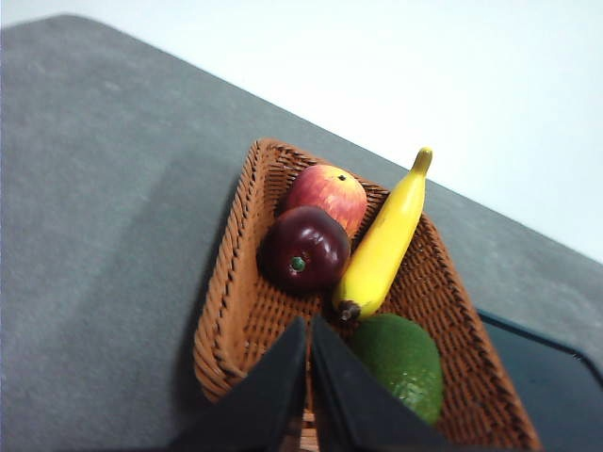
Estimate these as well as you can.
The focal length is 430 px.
Question: With pixel x increasing to the right, is the image centre's x minus the green avocado's x-coordinate positive or negative?
Answer: negative

Question: If this image were split down the middle into two tiles, which tile would hold the green avocado, left or right?
Answer: right

